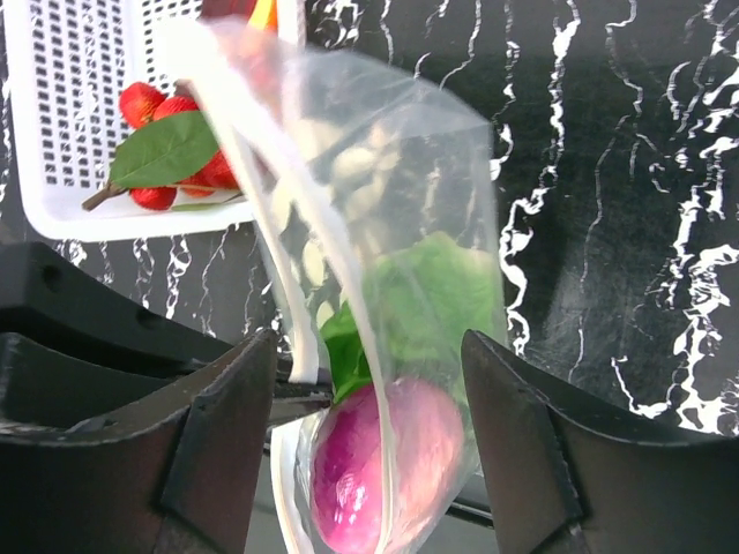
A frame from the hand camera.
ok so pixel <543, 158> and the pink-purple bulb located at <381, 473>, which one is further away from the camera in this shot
pixel <543, 158>

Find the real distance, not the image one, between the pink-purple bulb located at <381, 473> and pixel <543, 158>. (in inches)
about 10.9 inches

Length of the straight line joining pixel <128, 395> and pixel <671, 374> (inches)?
about 14.1 inches

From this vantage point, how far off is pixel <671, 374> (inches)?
about 13.1 inches

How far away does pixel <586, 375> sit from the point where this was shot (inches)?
about 13.8 inches

